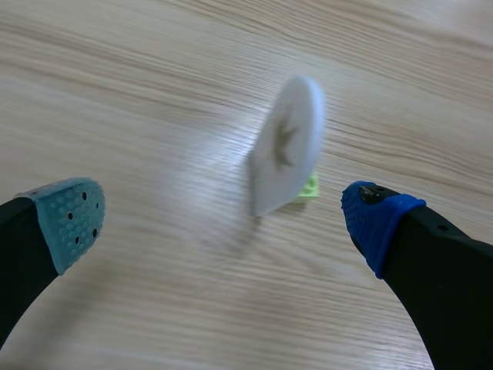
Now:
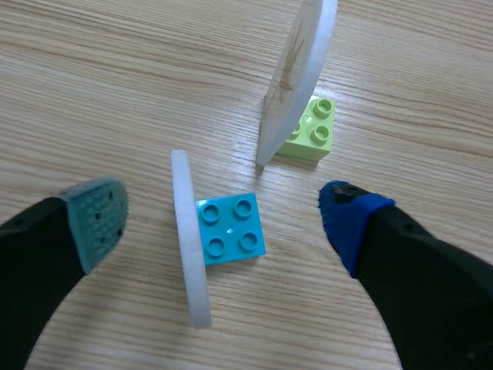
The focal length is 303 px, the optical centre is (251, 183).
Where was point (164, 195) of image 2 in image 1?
[167, 209]
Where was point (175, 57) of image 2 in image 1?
[178, 87]
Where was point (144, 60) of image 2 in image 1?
[150, 89]
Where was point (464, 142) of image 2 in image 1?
[420, 170]
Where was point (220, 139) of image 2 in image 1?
[217, 161]
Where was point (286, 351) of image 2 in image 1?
[272, 348]
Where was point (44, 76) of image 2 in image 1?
[59, 99]
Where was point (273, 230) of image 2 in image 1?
[261, 241]
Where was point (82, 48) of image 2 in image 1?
[95, 76]
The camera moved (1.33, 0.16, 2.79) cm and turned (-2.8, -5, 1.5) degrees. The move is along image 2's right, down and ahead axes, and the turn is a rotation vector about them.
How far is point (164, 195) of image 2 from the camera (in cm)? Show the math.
Same point in image 1: (167, 209)
Lens distortion: small
With the camera's turn undone = (167, 209) rotated by (2.8, 5, -1.5) degrees = (196, 196)
Shift in x = 196 - 164 = 32 px
Pixels from centre = 196 - 251 = -55 px
Depth = (focal length * move right - pixels from centre * move ahead) / shift = (303 * 1.33 - (-55) * 2.79) / 32 = (402.99 - (-153.45)) / 32 = 556.44 / 32 = 17.4 cm
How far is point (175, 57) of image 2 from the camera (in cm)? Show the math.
Same point in image 1: (178, 87)
Lens distortion: small
With the camera's turn undone = (178, 87) rotated by (2.8, 5, -1.5) degrees = (202, 74)
Shift in x = 202 - 175 = 27 px
Pixels from centre = 202 - 251 = -49 px
Depth = (focal length * move right - pixels from centre * move ahead) / shift = (303 * 1.33 - (-49) * 2.79) / 27 = (402.99 - (-136.71)) / 27 = 539.7 / 27 = 20.0 cm
